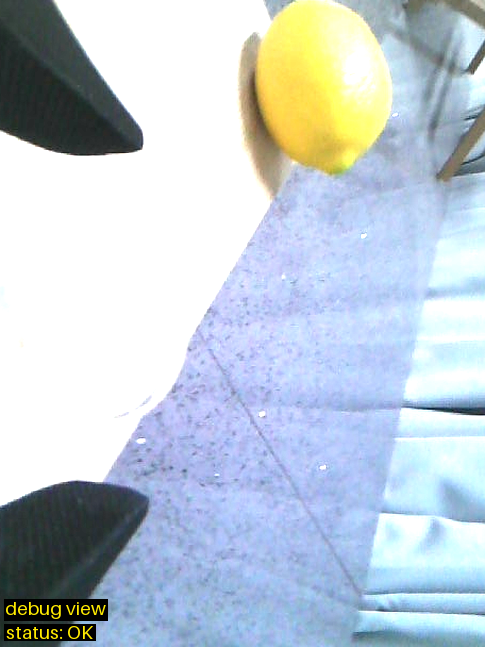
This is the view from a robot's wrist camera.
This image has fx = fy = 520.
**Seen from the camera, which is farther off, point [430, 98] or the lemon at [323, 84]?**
point [430, 98]

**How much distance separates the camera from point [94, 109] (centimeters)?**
9.3

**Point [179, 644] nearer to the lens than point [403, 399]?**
Yes

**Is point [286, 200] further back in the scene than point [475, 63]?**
No

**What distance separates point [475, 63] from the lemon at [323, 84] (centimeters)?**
102.6

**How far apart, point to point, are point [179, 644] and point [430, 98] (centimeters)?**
75.6

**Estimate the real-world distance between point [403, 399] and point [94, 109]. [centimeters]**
53.0

